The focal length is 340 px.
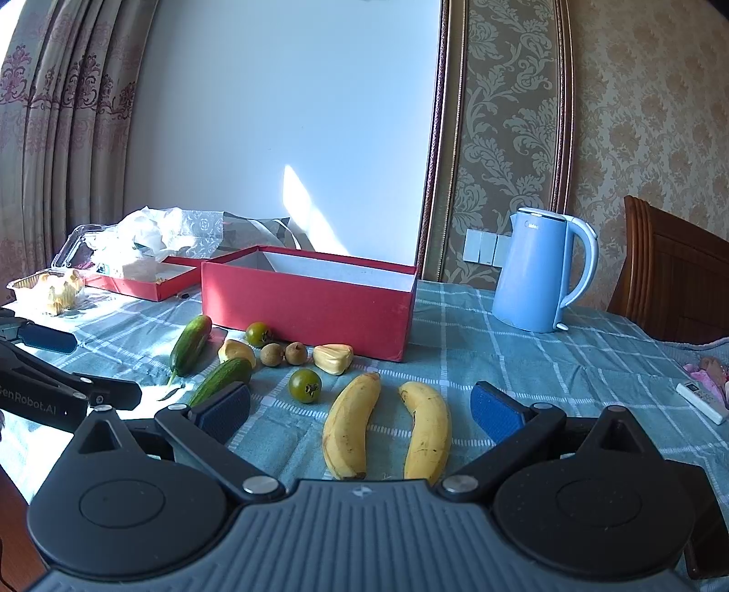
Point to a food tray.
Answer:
(48, 287)

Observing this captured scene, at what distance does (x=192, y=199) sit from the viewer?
1129 millimetres

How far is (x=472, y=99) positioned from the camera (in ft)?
2.575

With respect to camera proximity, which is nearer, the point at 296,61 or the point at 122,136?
the point at 296,61

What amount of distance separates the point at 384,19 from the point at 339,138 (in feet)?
1.487

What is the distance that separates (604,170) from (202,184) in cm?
136.7

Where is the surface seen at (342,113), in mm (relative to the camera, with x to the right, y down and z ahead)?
(-59, -591, 944)

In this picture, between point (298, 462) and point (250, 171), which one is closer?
point (298, 462)

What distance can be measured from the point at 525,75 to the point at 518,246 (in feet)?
1.882

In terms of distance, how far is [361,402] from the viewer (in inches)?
12.10

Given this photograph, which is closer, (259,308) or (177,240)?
(259,308)

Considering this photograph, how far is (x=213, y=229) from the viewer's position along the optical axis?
74.0 centimetres

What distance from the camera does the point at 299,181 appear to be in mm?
1038

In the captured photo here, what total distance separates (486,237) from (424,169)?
270mm

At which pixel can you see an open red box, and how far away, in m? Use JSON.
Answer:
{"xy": [305, 308], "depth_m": 0.440}

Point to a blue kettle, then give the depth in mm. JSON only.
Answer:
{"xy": [540, 269], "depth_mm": 578}

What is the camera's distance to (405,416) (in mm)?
335

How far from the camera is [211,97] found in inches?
39.44

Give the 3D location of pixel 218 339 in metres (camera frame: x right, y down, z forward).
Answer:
(-0.198, 0.050, 0.444)

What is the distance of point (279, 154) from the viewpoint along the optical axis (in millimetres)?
1024
